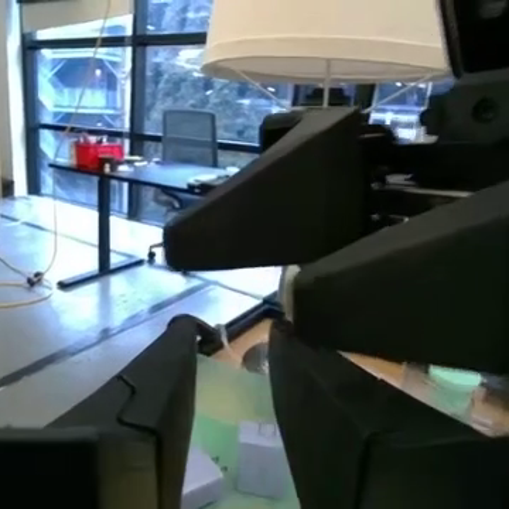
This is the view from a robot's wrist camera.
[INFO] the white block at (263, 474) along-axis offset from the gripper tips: 8.3 inches.
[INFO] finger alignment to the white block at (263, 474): 2.1 inches right, 10.0 inches down.
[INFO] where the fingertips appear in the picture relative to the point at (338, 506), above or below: Above.
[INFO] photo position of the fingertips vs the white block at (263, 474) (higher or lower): Higher.
